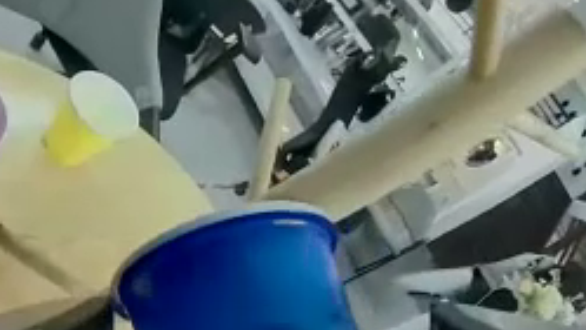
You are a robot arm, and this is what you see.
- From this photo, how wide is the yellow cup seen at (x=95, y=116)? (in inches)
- 2.4 in
